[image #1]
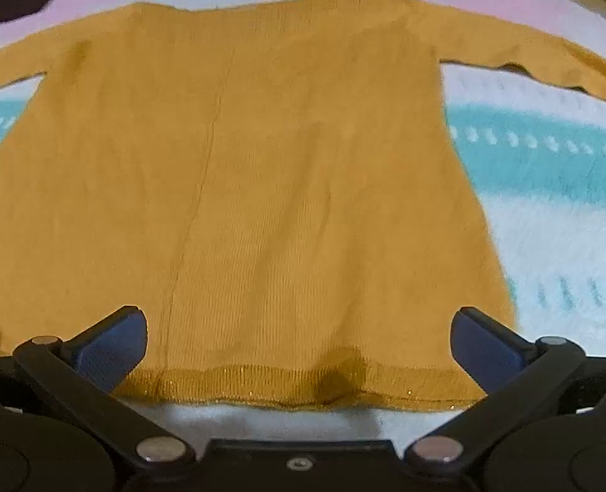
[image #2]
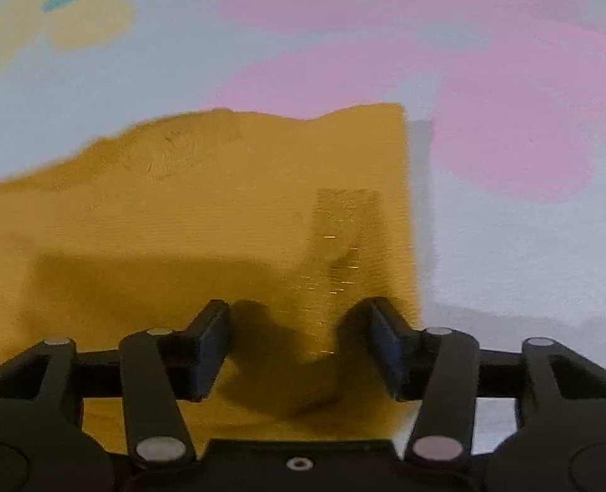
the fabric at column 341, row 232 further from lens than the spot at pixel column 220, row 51 No.
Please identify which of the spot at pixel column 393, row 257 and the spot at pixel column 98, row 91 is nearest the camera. The spot at pixel column 393, row 257.
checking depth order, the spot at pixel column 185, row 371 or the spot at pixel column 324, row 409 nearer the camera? The spot at pixel column 185, row 371.
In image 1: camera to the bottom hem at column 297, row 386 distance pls Approximately 7.7 inches.
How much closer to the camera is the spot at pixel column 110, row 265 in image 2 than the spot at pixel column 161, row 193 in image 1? 4.7 inches.
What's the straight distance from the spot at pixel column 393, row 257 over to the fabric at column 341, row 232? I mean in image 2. Approximately 0.7 inches.
